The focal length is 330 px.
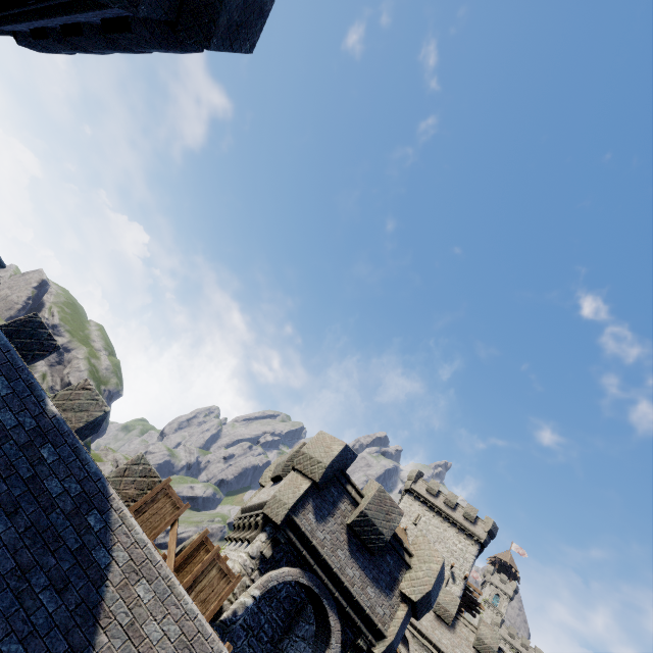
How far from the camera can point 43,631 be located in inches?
193

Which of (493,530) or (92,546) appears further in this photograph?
(493,530)

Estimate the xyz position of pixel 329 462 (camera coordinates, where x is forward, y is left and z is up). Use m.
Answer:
(11.78, -0.09, -4.91)

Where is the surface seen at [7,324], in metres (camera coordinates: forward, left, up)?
(9.93, 9.70, 0.05)

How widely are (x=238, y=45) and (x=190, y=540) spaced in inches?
504

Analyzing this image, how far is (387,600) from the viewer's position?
10.9 metres

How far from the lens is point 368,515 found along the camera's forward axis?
11477 mm

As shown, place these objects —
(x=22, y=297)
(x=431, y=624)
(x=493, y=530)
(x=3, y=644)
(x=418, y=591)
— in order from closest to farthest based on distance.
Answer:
(x=3, y=644) → (x=418, y=591) → (x=431, y=624) → (x=493, y=530) → (x=22, y=297)

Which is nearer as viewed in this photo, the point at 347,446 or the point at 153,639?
the point at 153,639

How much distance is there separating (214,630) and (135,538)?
5.08 metres

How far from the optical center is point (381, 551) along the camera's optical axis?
11555 millimetres

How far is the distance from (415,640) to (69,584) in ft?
91.5

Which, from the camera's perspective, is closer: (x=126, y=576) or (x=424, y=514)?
(x=126, y=576)

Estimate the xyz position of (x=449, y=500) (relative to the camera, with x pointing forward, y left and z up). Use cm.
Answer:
(4238, -1596, -2258)

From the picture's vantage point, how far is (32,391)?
6.26 meters

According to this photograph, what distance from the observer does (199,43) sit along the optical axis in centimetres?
663

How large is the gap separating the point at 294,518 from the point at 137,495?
4877 mm

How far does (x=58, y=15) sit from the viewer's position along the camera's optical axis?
7.09 meters

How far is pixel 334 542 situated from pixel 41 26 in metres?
18.1

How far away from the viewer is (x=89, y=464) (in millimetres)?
6074

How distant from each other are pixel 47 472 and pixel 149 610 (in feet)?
9.67

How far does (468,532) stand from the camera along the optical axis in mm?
39969

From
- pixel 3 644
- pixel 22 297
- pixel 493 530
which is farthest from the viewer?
pixel 22 297
